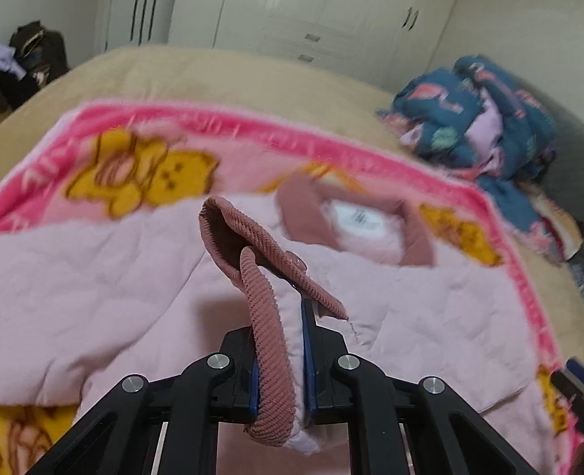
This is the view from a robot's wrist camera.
- I need the actual distance from pixel (391, 386) to the pink quilted jacket at pixel (57, 297), not the on-screen one. Give it in millimetres.
- Approx. 244mm.
- What's the depth to the pink quilted jacket at pixel (57, 297)? Give it in millimetres.
- Approx. 165mm.
- For this image, determine the depth of pixel (357, 108). Give it in millimetres.
- Approx. 963mm.
